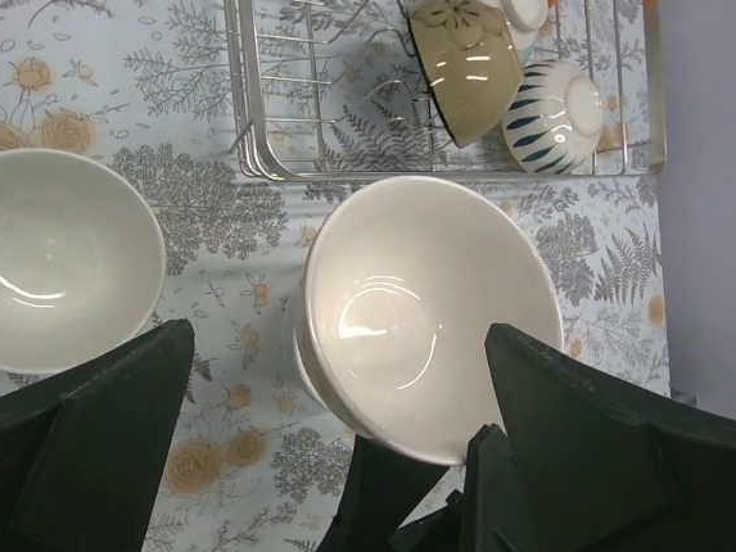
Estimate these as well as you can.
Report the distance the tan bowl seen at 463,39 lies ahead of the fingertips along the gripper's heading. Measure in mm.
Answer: Roughly 248 millimeters ahead of the tips.
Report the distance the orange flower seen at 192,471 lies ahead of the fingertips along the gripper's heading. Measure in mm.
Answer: Roughly 36 millimeters ahead of the tips.
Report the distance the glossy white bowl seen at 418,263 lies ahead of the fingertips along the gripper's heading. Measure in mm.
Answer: Roughly 78 millimeters ahead of the tips.
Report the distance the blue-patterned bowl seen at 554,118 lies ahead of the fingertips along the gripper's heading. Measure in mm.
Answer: Roughly 307 millimeters ahead of the tips.
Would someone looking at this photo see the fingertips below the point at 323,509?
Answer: No.
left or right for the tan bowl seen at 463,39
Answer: Right, no doubt.
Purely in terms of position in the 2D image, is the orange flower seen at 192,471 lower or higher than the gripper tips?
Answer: In the 2D image, the orange flower seen at 192,471 appears lower than the gripper tips.
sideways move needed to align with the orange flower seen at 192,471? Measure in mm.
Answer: That's 106 millimeters to the left.
